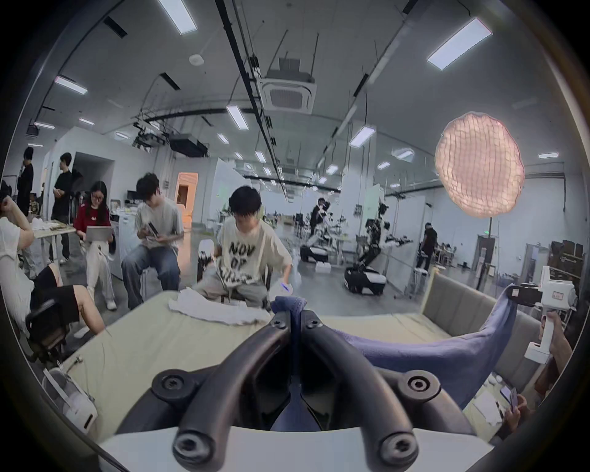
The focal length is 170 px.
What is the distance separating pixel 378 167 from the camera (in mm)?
6905

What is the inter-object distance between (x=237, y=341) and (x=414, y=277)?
10.641 feet

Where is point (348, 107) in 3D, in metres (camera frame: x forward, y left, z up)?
(4.588, -1.742, 4.293)

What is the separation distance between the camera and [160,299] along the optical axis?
2.778ft

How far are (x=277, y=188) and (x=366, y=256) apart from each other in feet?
18.449

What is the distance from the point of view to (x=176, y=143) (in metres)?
4.968

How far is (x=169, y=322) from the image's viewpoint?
26.55 inches

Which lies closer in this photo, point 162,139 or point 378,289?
point 378,289

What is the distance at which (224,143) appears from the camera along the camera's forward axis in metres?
6.567

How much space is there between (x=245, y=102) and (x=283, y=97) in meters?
2.310

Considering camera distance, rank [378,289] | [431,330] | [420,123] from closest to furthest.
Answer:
[431,330], [378,289], [420,123]

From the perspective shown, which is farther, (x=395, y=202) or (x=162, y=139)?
(x=162, y=139)

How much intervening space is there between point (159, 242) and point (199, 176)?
622.7cm

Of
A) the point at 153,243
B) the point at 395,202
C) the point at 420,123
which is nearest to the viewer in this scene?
the point at 153,243

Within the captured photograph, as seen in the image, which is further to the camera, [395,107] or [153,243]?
[395,107]

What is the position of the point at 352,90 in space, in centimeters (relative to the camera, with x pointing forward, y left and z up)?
(373.1, -165.3, 425.0)

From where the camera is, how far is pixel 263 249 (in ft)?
4.086

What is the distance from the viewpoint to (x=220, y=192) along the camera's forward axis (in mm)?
6610

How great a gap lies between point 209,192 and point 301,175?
4.184 meters

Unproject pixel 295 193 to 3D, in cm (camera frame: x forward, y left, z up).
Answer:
(745.5, 1.8, 186.8)

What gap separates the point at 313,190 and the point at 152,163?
7066mm

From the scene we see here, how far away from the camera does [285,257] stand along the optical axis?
1237 mm

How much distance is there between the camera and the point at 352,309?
2.133 meters
